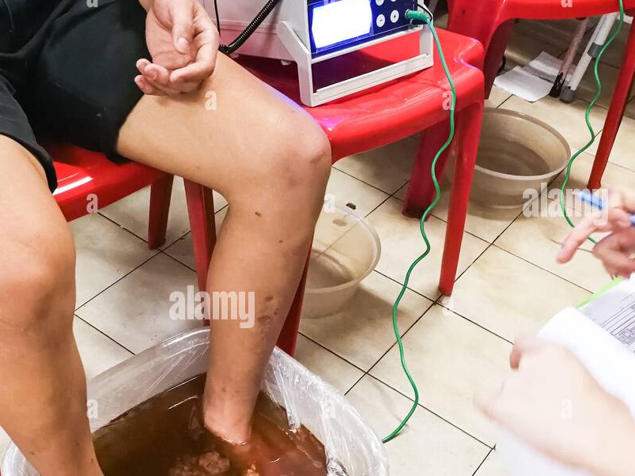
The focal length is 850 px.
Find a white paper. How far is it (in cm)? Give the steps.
Location: (531, 78)
Endpoints: (502, 88), (561, 65)
Apparent span = sqrt((561 - 502)^2 + (88 - 65)^2) = 63 px
Physical span: about 13.9 cm
Distance from the camera = focal length * physical span / apparent span = 850 * 13.9 / 63 = 187.5 cm
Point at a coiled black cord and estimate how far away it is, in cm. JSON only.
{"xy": [270, 9], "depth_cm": 106.4}
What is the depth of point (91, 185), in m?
0.934
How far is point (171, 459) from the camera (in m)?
1.079
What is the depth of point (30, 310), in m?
0.778
